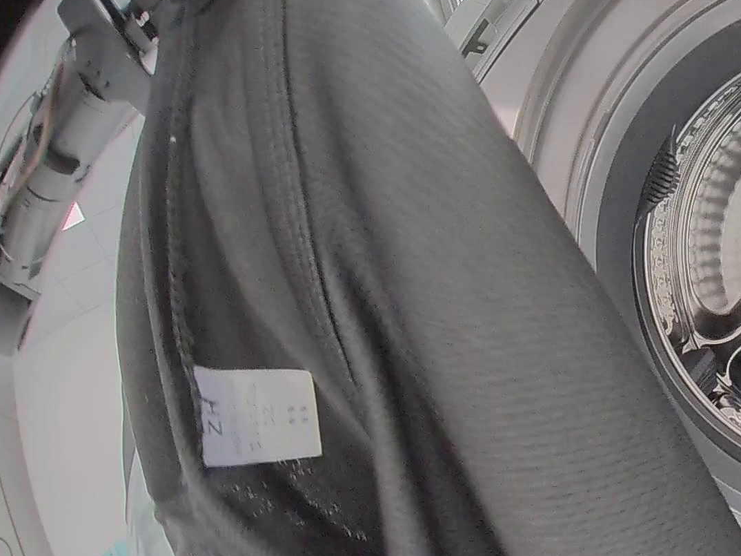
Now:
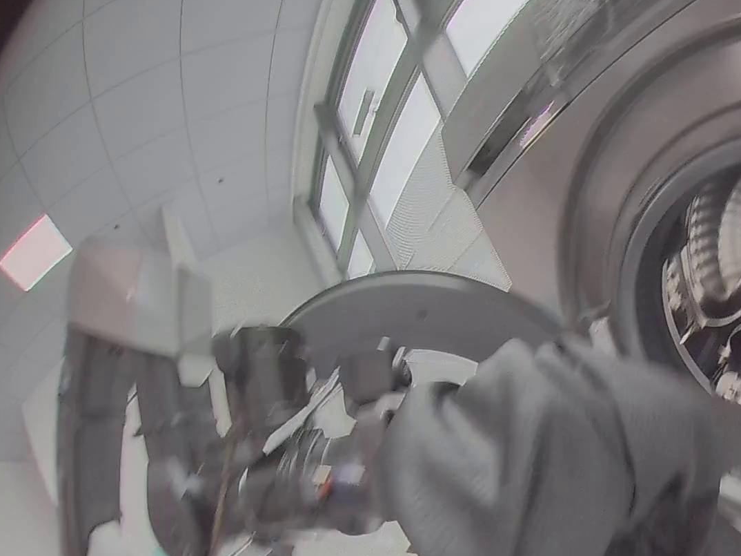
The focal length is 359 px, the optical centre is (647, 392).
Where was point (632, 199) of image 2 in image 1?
[595, 107]
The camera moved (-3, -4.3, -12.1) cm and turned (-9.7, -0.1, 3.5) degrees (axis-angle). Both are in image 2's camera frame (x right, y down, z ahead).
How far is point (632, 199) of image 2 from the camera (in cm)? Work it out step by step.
In image 1: (595, 107)
Lens distortion: too large to triangulate
Depth by eye ≈ 27.2 cm
